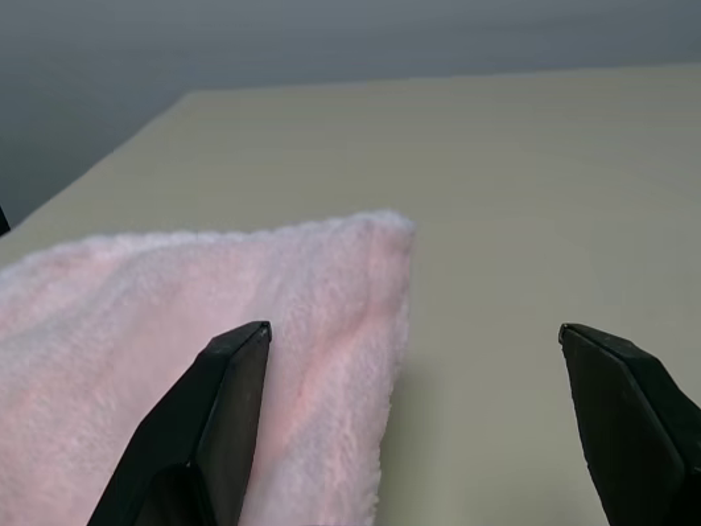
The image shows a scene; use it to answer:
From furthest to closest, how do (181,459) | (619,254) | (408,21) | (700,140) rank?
(408,21), (700,140), (619,254), (181,459)

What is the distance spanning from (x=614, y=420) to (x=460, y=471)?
0.117 m

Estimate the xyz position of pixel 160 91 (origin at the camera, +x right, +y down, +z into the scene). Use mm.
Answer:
(-368, -331, 1037)

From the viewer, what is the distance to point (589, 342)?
105 millimetres

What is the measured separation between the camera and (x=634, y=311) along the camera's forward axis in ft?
0.908

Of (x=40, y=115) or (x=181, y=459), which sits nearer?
(x=181, y=459)

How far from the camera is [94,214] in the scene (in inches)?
18.18

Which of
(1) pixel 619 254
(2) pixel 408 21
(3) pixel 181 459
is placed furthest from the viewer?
(2) pixel 408 21

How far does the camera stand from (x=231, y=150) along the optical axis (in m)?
0.607

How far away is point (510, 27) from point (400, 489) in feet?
2.964

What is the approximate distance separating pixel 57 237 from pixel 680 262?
45.4cm

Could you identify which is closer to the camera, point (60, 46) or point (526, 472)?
point (526, 472)

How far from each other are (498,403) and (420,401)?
34 millimetres

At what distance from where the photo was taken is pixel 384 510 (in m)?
0.187

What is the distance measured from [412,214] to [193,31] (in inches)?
29.82

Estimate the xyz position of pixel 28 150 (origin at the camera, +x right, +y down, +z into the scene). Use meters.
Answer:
(-0.696, -0.243, 1.155)

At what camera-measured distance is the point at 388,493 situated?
7.58 inches

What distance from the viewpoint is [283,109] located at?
30.36 inches

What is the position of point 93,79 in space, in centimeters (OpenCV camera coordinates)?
(-50.2, -35.6, 104.6)

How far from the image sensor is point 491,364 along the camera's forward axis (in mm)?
249

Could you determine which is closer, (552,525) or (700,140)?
(552,525)

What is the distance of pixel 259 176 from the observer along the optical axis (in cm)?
51.8

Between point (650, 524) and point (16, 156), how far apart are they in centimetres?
137.0
